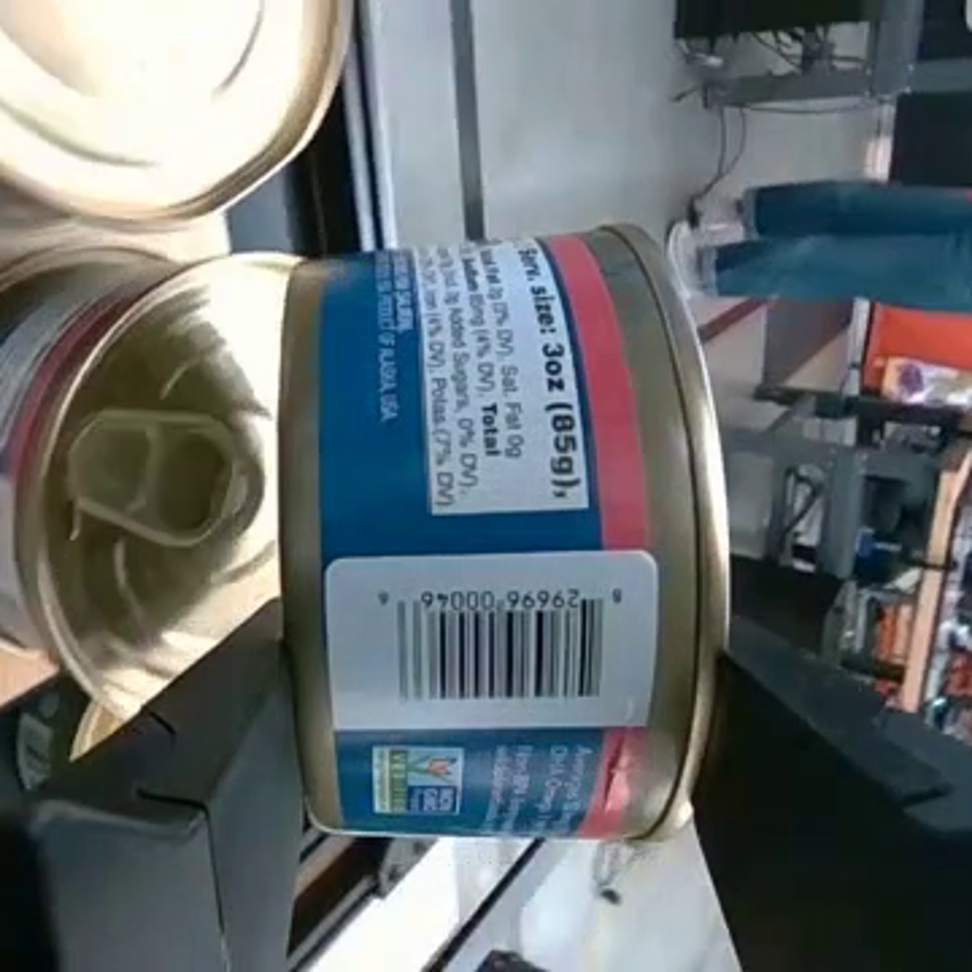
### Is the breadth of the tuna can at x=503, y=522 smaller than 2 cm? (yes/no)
No.

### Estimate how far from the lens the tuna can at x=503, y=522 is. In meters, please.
0.084

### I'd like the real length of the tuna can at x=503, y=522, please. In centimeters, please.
6.6

